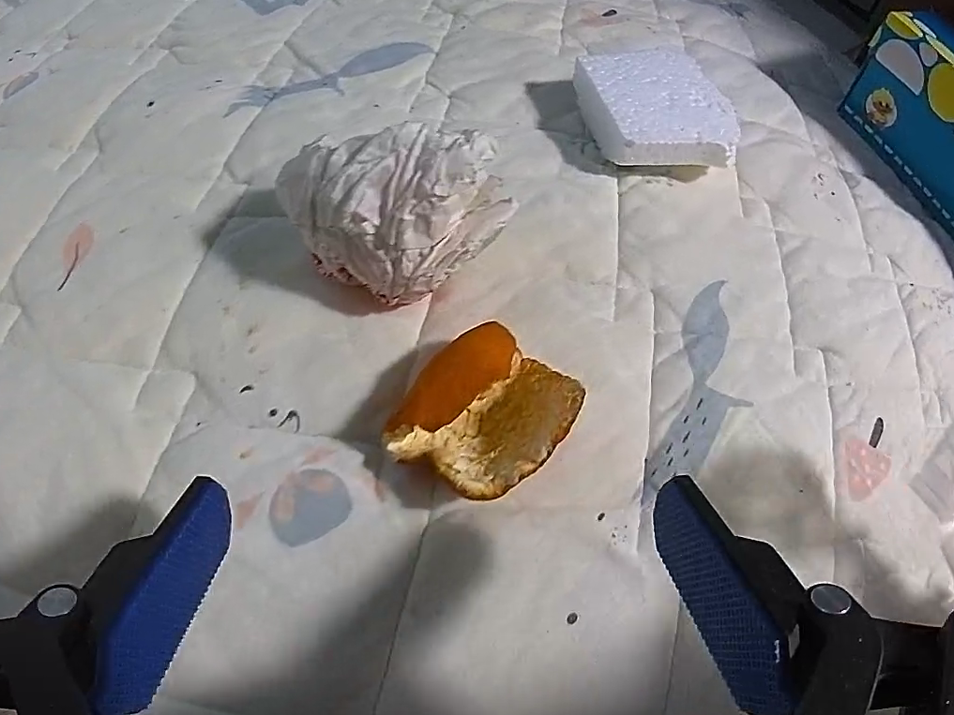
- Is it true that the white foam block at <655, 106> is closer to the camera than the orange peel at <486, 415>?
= no
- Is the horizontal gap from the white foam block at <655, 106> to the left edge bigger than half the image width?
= yes
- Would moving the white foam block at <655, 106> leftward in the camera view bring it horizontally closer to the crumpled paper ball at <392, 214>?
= yes
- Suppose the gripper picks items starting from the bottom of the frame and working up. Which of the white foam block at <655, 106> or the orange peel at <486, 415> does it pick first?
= the orange peel
